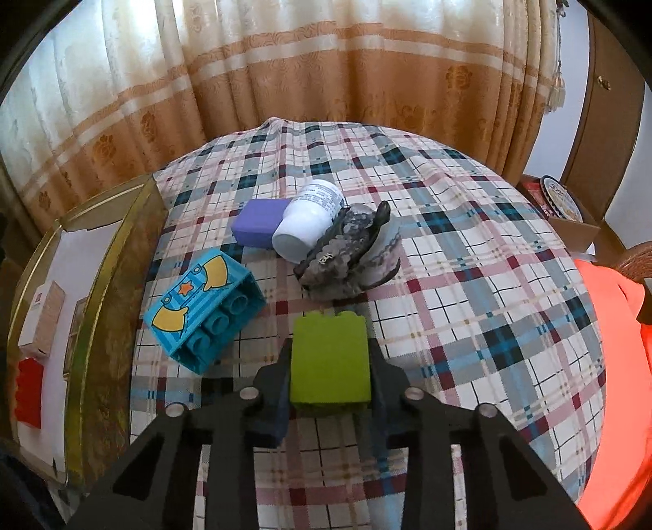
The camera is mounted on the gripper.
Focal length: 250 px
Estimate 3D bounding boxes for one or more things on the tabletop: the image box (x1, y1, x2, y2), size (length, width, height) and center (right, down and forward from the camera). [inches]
1. blue toy block: [144, 249, 266, 375], [2.4, 1.5, 1.2], [-2.7, 1.0, 5.2] in
2. gray scrunchie: [294, 201, 400, 300], [2.5, 1.8, 1.5], [0.7, -0.2, 5.6] in

